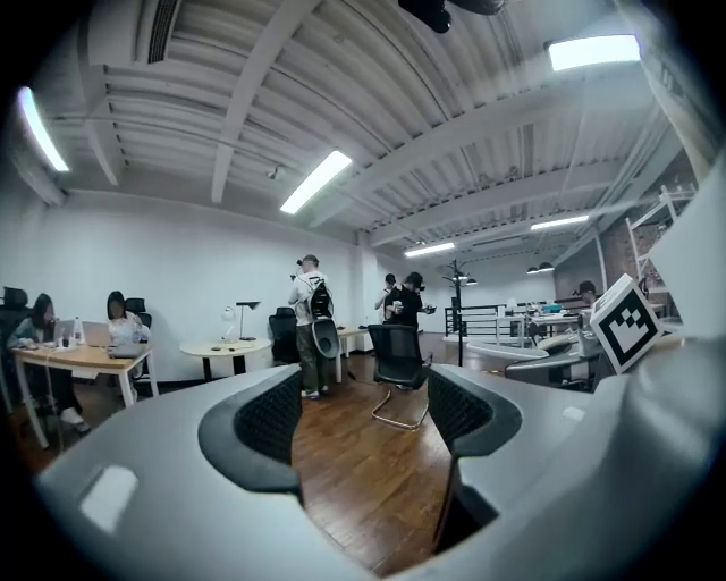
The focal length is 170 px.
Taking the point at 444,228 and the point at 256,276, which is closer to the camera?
the point at 256,276

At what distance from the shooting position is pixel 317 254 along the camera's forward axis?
3208mm

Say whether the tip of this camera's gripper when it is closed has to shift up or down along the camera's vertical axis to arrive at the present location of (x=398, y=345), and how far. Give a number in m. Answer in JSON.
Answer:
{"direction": "down", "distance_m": 0.457}

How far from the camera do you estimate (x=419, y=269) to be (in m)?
5.653

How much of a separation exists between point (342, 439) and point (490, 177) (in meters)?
3.647

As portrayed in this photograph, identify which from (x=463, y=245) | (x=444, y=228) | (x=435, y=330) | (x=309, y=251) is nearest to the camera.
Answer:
(x=309, y=251)

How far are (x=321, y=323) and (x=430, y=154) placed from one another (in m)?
2.164

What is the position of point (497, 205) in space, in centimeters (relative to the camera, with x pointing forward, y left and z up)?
(209.9, -205.1, 124.5)

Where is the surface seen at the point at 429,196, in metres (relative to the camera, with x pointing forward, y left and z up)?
(2.624, -1.109, 1.535)

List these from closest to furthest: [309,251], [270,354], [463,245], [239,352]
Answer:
1. [239,352]
2. [270,354]
3. [309,251]
4. [463,245]

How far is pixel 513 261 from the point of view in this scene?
4.067 m

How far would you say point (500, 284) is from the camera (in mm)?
4311

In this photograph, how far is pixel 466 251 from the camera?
4832mm

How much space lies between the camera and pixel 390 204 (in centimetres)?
288.5

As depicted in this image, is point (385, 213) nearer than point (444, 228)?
Yes

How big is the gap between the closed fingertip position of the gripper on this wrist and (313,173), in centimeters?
172.4

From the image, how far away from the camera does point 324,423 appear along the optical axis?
131.1cm

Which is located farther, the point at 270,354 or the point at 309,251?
the point at 309,251

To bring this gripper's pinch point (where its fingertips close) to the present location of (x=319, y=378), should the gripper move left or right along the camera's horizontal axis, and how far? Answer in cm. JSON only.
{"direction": "left", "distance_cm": 56.0}

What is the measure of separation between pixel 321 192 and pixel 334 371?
2.950 m

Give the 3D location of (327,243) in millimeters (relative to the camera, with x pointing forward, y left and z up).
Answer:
(3405, 765, 887)

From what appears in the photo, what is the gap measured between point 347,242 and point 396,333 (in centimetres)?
284.3

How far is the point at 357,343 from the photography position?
3.778 metres

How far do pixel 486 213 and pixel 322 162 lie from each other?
3.472m

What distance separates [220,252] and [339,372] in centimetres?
242.6

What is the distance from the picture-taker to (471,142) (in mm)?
1154

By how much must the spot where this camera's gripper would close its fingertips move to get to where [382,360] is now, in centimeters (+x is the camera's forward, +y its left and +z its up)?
(144.8, -16.8, -65.7)
